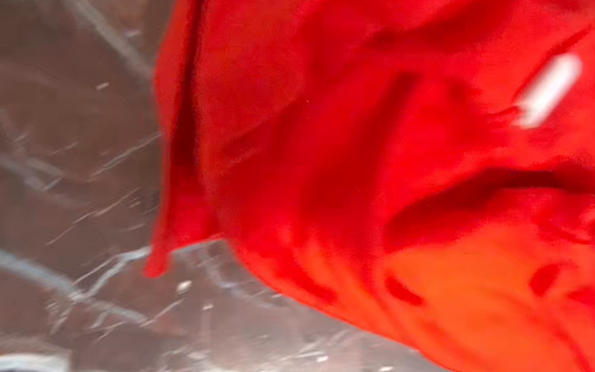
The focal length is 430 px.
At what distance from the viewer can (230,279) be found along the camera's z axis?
188 millimetres

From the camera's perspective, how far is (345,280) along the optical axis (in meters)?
0.15

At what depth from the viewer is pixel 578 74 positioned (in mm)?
160

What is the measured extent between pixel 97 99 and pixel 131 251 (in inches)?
2.34

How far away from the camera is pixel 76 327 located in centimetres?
18.2

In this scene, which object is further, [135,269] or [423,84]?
[135,269]

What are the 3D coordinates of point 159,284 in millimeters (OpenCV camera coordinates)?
(-58, 38, 185)

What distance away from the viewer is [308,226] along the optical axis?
15.2 cm

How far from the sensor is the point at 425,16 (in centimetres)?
13.5

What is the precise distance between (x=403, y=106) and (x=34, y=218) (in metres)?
0.15

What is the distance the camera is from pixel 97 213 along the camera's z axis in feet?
0.59

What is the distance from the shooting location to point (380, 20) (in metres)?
0.14

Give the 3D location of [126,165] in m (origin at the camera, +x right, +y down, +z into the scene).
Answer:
(-0.070, -0.008, 0.181)

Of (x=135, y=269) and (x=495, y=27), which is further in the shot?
(x=135, y=269)

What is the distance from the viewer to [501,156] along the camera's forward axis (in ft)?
0.53

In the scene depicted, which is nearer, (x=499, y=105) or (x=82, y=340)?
(x=499, y=105)

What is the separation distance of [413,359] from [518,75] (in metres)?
0.13

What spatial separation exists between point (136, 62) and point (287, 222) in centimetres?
9.0

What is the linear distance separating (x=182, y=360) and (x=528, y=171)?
162 mm

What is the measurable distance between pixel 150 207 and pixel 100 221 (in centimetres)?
2.0

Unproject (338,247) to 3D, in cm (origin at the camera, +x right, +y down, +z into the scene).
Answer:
(1.5, 2.0, 15.2)
